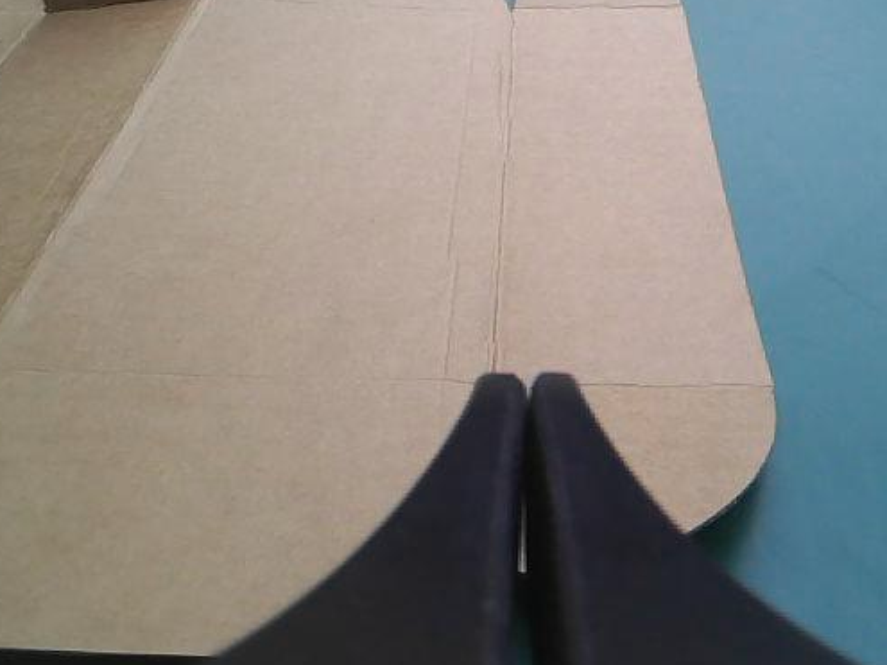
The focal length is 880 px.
How far are the fingers' ends from the lid at (305, 208) in cm?
28.0 centimeters

